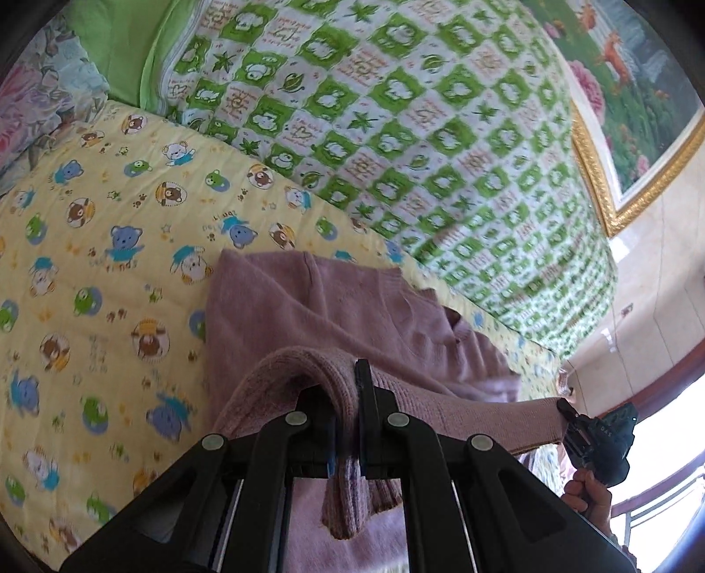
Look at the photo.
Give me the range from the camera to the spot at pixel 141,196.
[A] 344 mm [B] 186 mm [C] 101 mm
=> [B]
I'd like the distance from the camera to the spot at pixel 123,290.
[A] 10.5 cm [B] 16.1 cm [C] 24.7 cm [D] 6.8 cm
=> [B]
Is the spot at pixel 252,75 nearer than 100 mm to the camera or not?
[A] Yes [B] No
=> [B]
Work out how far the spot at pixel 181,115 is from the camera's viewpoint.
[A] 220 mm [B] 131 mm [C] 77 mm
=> [A]
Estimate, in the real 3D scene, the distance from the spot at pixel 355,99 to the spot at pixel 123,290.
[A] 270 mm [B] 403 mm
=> [A]
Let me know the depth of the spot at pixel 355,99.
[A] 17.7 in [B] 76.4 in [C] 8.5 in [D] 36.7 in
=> [C]
